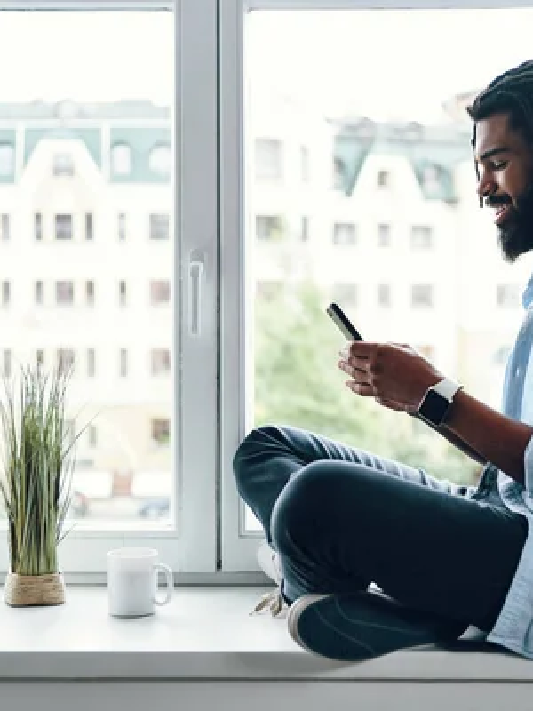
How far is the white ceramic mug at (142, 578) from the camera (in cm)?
181.5
